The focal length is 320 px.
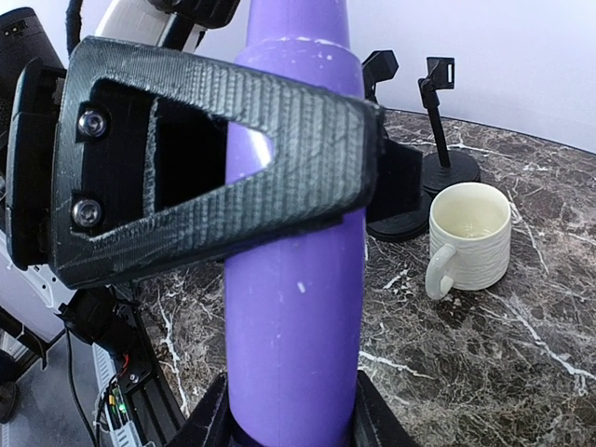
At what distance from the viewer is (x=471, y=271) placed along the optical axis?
0.979ft

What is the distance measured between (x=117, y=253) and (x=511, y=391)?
1.095ft

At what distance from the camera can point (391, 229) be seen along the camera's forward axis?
0.423 meters

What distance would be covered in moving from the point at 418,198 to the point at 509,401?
0.267 m

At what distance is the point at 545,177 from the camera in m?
0.376

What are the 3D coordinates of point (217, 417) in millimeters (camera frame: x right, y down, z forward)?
(-17, 47, 67)

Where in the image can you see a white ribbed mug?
[470,237]

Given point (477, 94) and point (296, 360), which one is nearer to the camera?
point (296, 360)

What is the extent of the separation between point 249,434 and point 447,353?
0.957 ft

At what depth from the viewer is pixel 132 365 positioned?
0.427m

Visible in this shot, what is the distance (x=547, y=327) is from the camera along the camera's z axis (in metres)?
0.247

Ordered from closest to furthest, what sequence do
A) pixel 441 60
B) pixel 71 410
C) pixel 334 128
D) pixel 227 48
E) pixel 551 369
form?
pixel 334 128 → pixel 551 369 → pixel 441 60 → pixel 71 410 → pixel 227 48

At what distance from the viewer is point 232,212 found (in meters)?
0.062

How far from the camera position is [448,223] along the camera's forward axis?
338mm

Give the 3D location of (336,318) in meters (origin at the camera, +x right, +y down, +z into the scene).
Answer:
(0.010, 0.019, 0.064)

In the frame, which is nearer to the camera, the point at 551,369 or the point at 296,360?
the point at 296,360

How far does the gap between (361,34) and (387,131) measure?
0.815 feet

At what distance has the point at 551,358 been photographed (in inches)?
8.78
